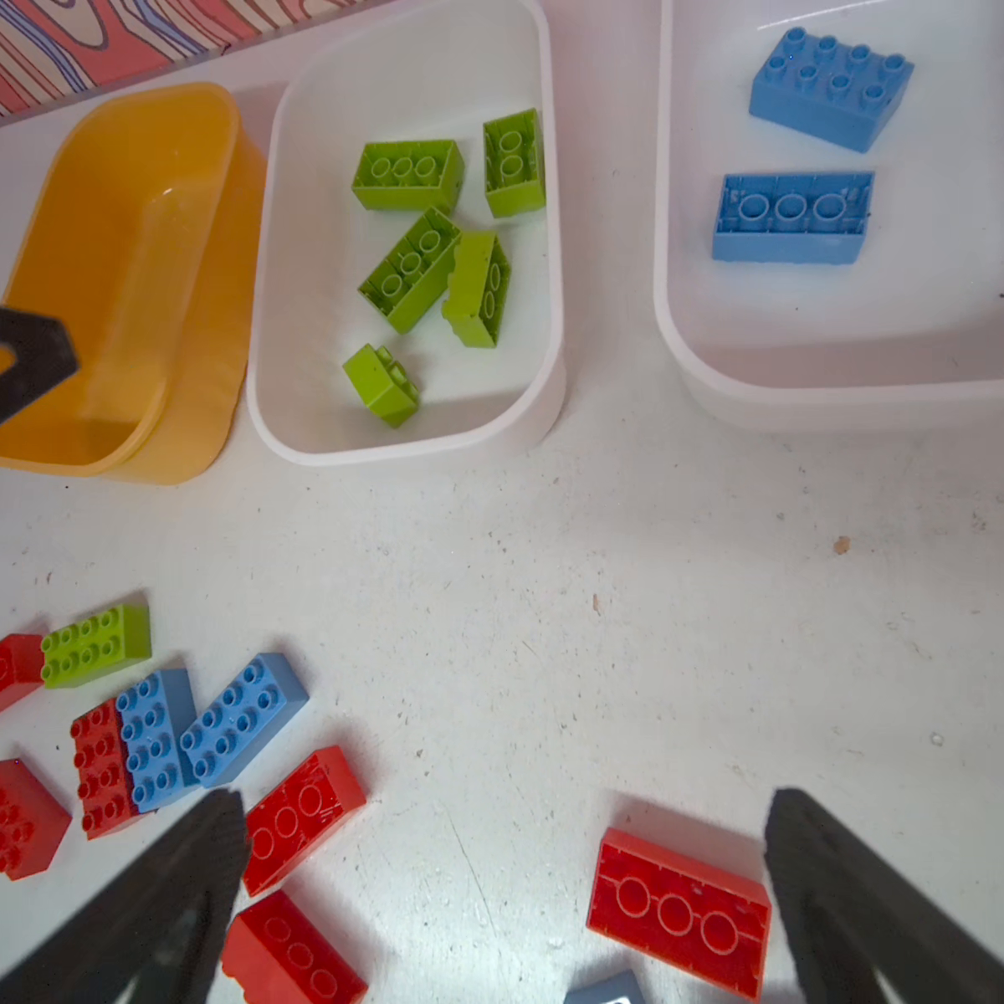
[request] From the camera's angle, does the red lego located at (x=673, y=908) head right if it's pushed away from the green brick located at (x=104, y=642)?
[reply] yes
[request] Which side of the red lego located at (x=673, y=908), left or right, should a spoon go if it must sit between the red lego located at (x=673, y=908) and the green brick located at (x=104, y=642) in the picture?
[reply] left
